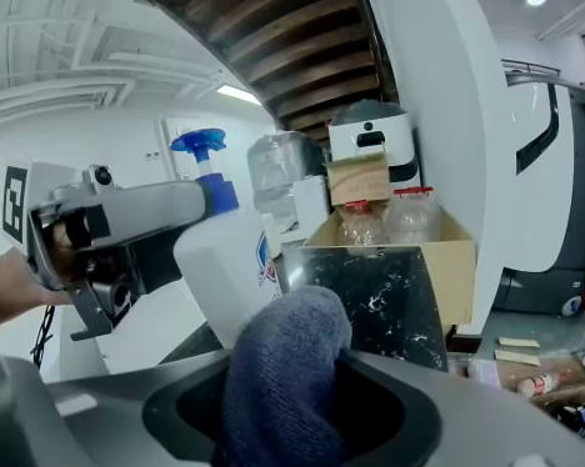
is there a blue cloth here yes
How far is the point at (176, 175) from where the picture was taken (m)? 2.28 meters
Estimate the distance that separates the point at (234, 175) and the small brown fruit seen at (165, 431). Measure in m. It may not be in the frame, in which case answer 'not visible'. not visible
